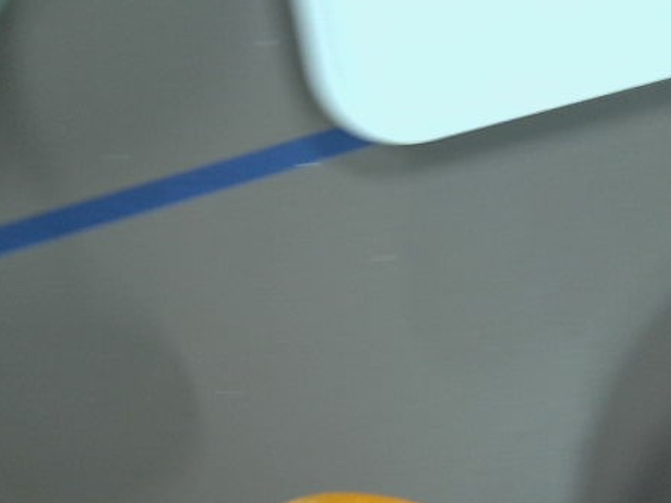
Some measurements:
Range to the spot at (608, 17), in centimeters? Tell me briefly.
About 27.2 cm from the camera.
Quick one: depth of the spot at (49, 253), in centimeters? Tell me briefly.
Around 23.8 cm.
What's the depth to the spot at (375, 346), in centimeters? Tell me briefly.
About 25.9 cm.
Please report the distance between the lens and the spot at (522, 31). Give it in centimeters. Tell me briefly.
Estimated at 26.6 cm.
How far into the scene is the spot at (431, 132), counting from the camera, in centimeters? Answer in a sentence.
The spot at (431, 132) sits about 25.3 cm away.
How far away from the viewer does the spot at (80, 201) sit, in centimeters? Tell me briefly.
24.0 cm or so.
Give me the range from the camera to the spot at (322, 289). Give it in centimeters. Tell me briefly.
Estimated at 25.5 cm.
